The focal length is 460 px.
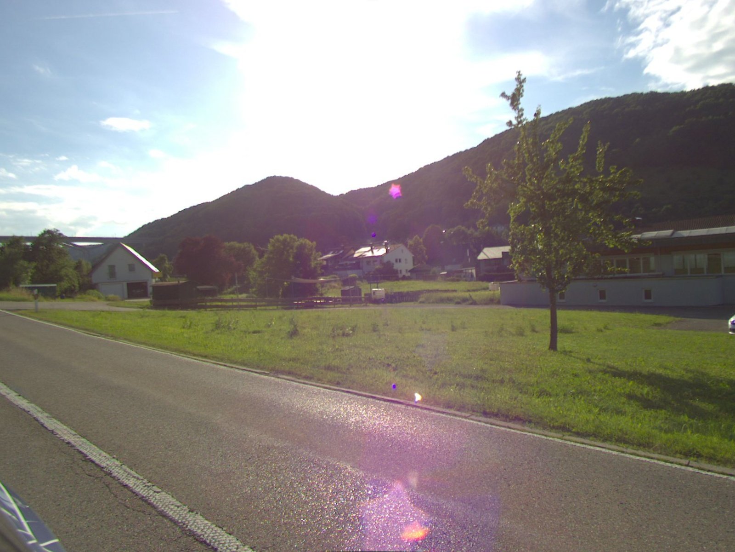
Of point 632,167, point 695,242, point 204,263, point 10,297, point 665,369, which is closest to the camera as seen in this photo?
point 665,369

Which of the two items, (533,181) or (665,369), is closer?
(665,369)

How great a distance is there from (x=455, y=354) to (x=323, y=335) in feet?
17.4

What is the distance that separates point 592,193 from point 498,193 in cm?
219

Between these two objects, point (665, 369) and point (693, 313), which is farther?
point (693, 313)

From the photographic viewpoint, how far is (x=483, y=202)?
11819 millimetres

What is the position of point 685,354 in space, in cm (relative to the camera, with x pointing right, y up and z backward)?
(793, -190, -1130)

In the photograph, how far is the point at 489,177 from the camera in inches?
487

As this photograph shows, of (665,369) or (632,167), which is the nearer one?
(665,369)

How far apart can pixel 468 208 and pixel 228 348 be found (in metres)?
6.68

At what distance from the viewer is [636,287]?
108ft

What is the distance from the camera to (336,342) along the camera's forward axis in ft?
43.3

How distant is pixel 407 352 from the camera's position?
1097 centimetres

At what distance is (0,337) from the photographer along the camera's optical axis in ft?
41.8

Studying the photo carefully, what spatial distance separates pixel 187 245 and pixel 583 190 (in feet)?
252

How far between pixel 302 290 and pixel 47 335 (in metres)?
48.3

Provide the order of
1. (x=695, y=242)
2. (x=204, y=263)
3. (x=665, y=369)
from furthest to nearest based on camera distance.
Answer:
(x=204, y=263)
(x=695, y=242)
(x=665, y=369)

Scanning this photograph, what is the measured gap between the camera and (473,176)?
37.3 ft

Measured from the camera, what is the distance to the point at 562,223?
9864 mm

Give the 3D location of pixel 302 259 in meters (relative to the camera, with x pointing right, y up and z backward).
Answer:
(-8.78, 2.21, -62.46)

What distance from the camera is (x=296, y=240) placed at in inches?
2590

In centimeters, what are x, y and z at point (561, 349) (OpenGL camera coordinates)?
(508, -186, -1190)

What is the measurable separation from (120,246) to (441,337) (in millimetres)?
69991
